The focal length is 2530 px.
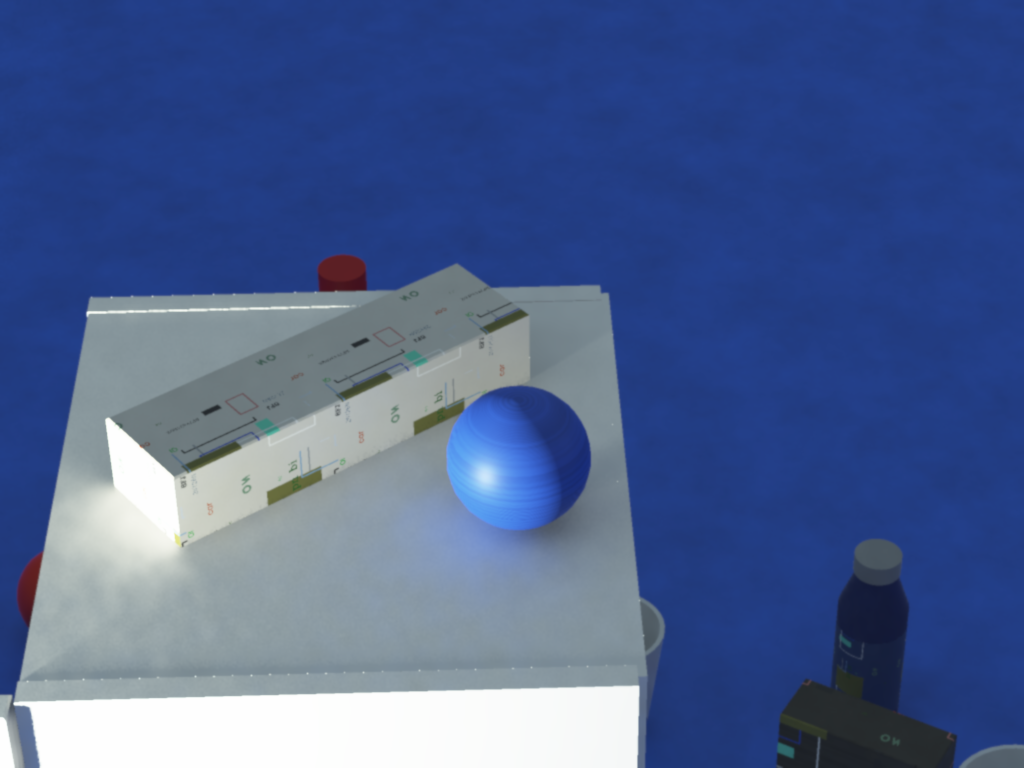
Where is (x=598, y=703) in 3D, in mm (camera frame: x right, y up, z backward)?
(32, -118, -936)

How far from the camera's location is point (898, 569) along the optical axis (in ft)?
5.223

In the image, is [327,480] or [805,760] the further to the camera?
[805,760]

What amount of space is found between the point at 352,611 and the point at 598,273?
115.3 centimetres

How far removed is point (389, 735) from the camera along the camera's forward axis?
0.943 metres

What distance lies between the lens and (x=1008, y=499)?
1855mm

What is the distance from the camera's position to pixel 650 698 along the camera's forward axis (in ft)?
5.385

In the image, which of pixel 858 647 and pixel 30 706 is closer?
pixel 30 706

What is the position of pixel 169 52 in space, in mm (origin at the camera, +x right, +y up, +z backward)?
(-325, 315, -2406)

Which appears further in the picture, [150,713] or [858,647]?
[858,647]

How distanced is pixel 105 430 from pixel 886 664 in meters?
0.716

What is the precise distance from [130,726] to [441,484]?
0.168 meters

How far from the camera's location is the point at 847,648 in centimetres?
162.3

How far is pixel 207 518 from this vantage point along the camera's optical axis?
0.998 meters

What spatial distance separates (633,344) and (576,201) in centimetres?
21.6

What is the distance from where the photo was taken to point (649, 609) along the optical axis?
5.361 feet

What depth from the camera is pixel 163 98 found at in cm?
233.6
